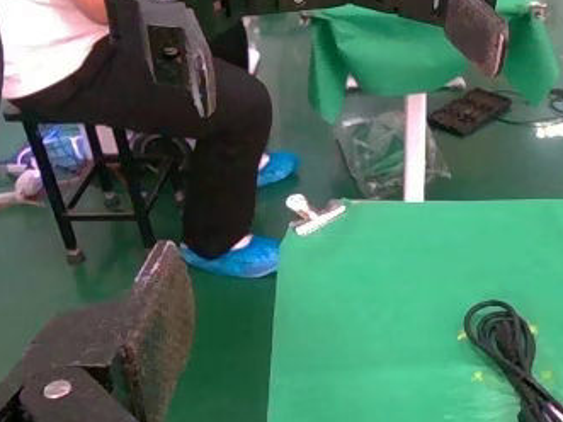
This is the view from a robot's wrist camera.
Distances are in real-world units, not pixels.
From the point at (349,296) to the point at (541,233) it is 23.6 cm.
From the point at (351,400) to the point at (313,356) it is 6.3 cm.
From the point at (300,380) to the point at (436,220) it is 27.9 cm.
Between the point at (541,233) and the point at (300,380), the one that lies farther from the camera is the point at (541,233).
